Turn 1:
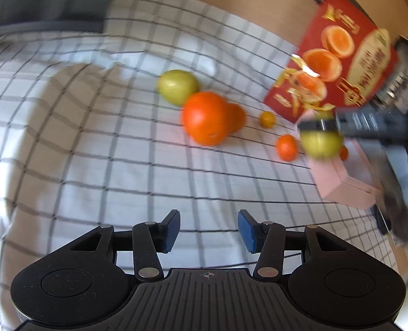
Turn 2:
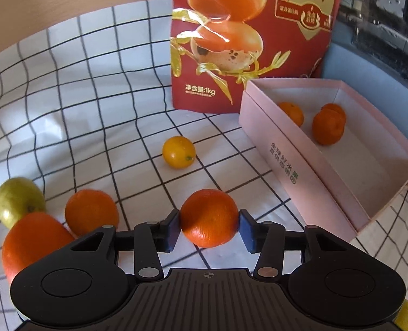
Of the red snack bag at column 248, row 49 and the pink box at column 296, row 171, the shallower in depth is the pink box.
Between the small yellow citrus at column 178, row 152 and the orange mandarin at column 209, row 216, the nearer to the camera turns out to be the orange mandarin.
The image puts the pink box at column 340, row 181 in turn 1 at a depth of 11.1 inches.
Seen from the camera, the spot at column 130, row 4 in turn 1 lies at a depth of 11.1 inches.
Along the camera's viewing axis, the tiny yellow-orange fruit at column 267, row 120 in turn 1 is 14.6 inches out.
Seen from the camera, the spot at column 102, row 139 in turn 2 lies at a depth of 9.1 inches.
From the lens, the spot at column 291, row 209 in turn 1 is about 10.6 inches away.
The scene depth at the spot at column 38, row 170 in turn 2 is 7.3 inches.
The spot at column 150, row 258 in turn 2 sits 2.7 inches from the camera.
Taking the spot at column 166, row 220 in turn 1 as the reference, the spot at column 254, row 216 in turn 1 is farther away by 5.0 inches.
